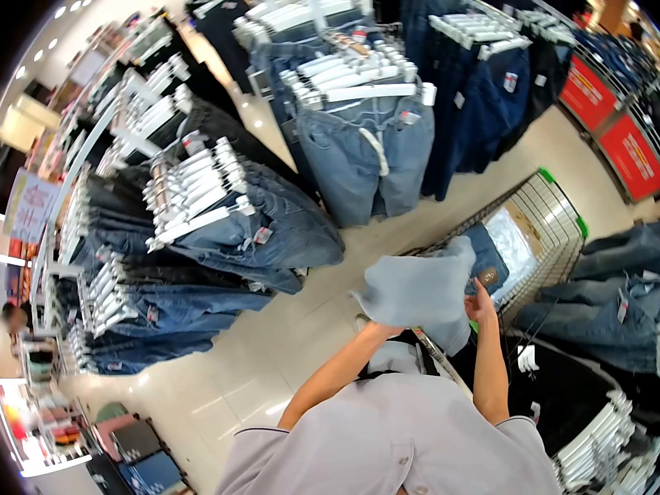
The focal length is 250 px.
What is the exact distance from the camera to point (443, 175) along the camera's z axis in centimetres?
128.8

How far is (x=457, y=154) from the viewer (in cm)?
111.6

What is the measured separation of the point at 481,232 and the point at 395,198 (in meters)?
0.49

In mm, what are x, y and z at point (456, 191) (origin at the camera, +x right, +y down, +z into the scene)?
(835, -386, 1510)

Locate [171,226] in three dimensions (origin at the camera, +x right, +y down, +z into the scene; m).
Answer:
(-0.390, -0.056, 0.529)

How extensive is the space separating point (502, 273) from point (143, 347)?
174.3 centimetres

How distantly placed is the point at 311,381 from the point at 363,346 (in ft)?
0.39

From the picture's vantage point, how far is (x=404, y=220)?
4.999ft

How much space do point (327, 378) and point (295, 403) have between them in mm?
80

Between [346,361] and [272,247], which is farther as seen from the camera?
[272,247]

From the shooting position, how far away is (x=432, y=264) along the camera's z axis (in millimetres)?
358

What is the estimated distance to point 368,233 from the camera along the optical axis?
5.210 feet

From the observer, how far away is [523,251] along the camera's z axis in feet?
3.12

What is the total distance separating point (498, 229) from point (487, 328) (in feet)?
2.30

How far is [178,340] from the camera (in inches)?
49.00

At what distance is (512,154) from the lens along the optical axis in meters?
1.40

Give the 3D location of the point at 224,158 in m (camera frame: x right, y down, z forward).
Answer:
(-0.256, -0.216, 0.544)

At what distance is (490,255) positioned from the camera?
0.89 metres

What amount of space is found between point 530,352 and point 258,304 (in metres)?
1.47
